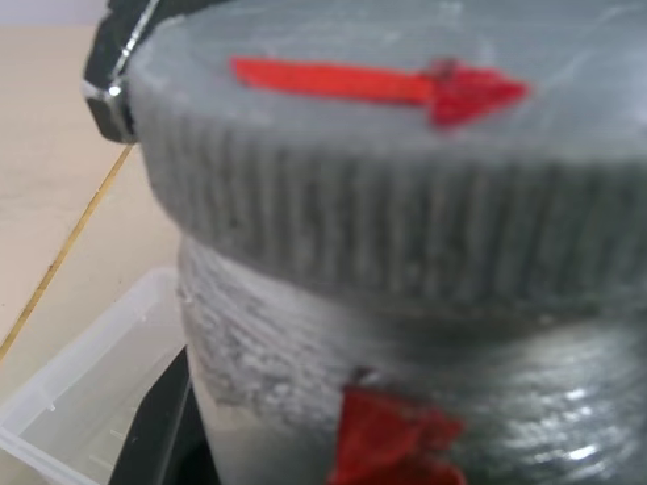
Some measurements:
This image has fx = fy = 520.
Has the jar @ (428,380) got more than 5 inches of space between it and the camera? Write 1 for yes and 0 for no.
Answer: 0
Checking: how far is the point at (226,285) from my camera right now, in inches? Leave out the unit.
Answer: 2.4
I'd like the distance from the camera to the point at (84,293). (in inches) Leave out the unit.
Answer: 11.1
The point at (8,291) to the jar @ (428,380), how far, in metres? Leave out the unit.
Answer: 0.291
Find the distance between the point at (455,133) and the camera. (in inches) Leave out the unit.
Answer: 1.9
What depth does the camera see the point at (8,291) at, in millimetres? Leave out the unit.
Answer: 281
